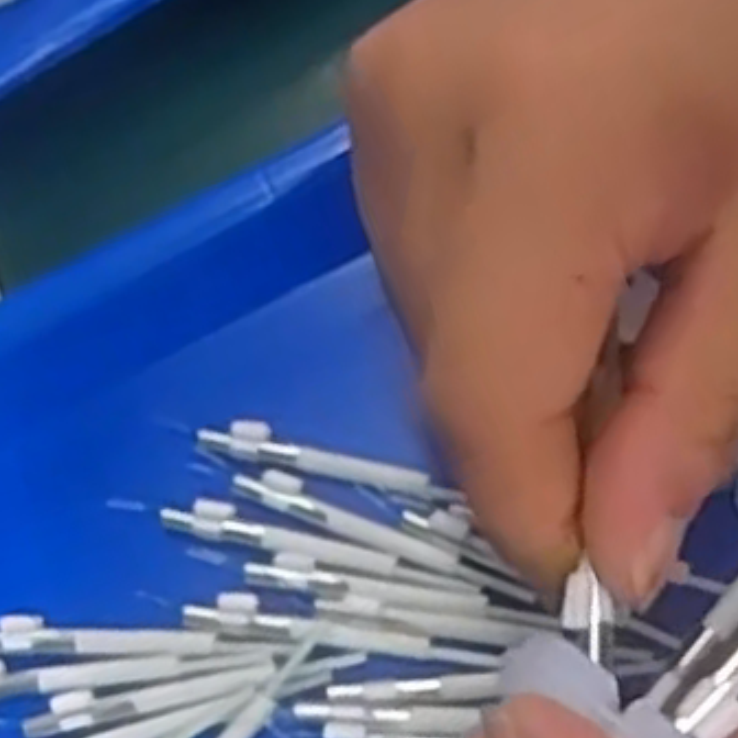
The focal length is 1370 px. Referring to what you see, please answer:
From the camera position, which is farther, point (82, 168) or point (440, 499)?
point (82, 168)

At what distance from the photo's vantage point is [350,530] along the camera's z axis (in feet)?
0.985

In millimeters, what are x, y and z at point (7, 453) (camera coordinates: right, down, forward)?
(-79, 19, 318)

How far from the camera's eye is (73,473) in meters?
0.315

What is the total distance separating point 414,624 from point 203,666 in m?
0.045

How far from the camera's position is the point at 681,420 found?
7.99 inches

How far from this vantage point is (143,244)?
1.007 feet

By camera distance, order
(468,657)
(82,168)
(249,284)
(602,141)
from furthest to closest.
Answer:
1. (82,168)
2. (249,284)
3. (468,657)
4. (602,141)

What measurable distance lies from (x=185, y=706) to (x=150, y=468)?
5.3 centimetres

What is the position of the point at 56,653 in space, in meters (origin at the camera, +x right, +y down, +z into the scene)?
(-0.065, 0.060, 0.302)

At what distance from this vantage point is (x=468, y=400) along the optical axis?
0.644 ft

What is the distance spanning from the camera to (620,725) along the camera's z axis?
0.190 meters

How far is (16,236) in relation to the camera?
1.197 feet

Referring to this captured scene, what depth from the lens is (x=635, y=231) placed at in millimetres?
191

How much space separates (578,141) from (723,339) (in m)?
0.041

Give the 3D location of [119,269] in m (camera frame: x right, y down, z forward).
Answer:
(-0.053, -0.022, 0.307)

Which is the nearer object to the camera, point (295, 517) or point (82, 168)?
point (295, 517)

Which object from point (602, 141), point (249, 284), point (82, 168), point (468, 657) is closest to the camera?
point (602, 141)

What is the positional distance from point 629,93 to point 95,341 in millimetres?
160

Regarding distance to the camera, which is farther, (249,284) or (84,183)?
(84,183)

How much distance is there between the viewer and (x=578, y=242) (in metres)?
0.190
